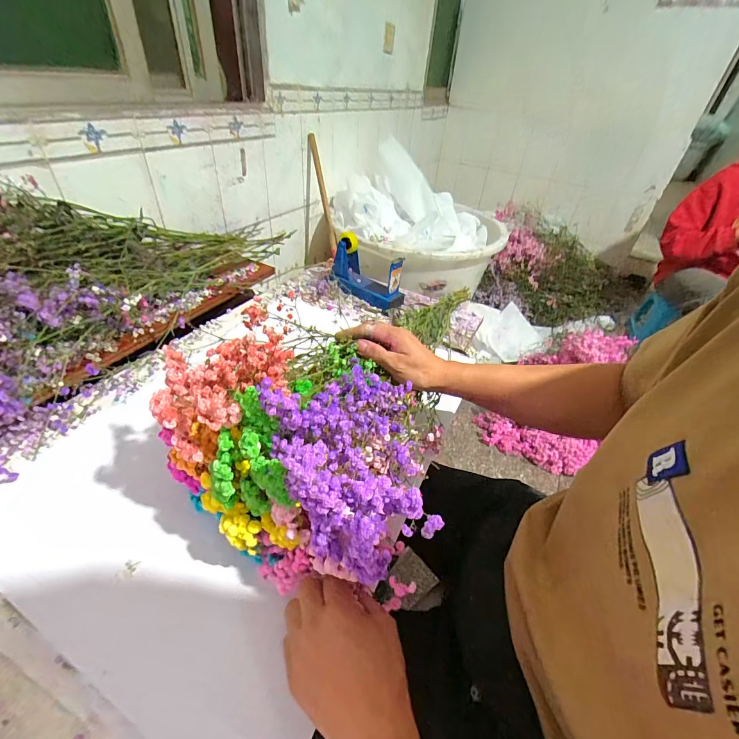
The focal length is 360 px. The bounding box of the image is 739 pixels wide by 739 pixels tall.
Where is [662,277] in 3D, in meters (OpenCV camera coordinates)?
(1.488, -0.468, 1.835)

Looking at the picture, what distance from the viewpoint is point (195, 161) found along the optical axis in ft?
3.31

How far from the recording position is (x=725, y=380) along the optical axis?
0.736 feet

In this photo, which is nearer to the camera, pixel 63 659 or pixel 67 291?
pixel 63 659

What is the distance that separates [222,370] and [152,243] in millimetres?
698

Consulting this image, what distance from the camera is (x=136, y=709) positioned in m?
0.30

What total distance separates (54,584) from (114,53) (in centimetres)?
104.8

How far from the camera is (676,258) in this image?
174.0cm

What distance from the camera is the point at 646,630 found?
211mm

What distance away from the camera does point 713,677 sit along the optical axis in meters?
0.17

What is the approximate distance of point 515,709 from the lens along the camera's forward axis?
39.8cm

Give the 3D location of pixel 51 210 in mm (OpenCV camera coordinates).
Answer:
(-587, -294, 667)

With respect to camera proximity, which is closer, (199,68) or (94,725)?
(94,725)

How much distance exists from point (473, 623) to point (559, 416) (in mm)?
291

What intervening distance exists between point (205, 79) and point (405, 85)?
1.47m

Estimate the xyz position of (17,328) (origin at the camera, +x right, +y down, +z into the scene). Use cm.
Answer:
(-53.4, -6.3, 54.8)

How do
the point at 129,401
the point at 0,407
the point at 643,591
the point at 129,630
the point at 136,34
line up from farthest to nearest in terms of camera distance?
the point at 136,34 → the point at 129,401 → the point at 0,407 → the point at 129,630 → the point at 643,591

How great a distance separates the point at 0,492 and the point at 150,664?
0.30 metres

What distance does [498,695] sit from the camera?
41.1 cm

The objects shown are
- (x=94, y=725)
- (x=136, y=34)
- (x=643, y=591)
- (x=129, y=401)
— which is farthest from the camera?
(x=136, y=34)

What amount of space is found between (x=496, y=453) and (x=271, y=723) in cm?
119.3

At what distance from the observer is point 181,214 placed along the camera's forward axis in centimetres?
101.6

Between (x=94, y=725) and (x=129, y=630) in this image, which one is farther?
(x=129, y=630)
